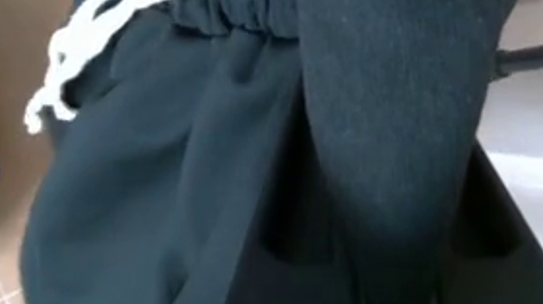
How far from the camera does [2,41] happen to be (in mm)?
1217

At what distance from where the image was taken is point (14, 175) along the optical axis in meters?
1.240

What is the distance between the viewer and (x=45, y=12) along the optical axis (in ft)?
4.046

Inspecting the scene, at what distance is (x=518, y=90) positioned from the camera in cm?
95.0

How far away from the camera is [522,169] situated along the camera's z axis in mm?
971

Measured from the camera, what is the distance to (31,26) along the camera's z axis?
48.38 inches
